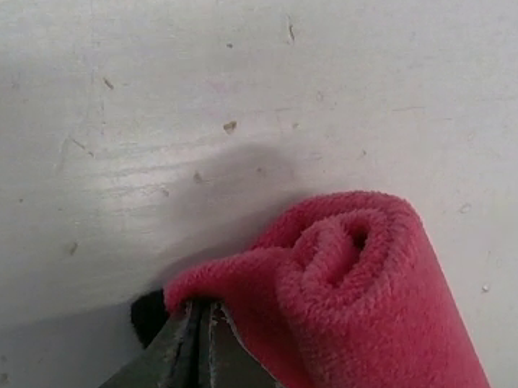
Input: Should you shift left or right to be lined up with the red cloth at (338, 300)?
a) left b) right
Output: b)
